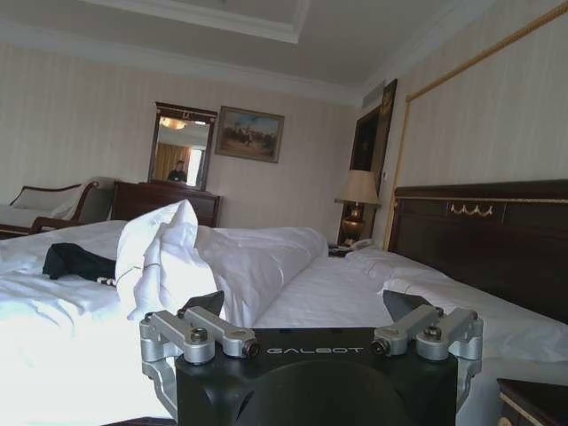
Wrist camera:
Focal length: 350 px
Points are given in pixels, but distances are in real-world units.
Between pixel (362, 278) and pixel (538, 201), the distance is 0.95 metres.
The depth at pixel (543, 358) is 1.08 metres.
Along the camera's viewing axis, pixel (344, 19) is 2.91 metres out.
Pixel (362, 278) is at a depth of 2.05 metres.
